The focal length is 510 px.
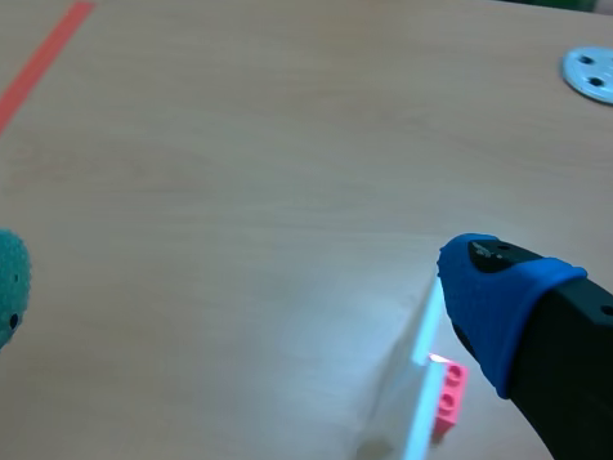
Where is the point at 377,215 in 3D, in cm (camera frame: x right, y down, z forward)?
(4.7, -0.9, 34.0)

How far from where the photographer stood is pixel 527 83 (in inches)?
16.71

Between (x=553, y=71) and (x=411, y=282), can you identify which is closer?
(x=411, y=282)

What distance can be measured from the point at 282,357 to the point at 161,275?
0.090 metres

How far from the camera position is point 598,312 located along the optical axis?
0.249ft

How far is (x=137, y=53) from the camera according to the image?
0.427 meters

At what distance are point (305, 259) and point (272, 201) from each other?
5.1 cm

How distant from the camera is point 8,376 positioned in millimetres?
263

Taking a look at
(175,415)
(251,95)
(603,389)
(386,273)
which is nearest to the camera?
(603,389)

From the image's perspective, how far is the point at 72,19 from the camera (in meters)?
0.453

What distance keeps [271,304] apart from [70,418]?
123mm

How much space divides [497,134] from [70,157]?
12.52 inches

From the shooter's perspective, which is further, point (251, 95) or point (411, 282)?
point (251, 95)

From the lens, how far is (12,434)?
0.810 ft

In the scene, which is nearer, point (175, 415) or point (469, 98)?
point (175, 415)

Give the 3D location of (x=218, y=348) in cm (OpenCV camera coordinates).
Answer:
(-5.0, 6.6, 27.9)

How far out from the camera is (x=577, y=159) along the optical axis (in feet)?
1.246

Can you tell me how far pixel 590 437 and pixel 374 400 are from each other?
20.2 centimetres

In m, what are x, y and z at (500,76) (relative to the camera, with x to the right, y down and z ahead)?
(0.161, -0.128, 0.428)

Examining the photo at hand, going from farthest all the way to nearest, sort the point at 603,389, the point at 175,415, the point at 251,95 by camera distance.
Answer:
1. the point at 251,95
2. the point at 175,415
3. the point at 603,389

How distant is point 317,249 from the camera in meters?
0.321

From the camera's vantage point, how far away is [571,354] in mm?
79

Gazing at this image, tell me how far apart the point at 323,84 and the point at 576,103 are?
0.667 ft
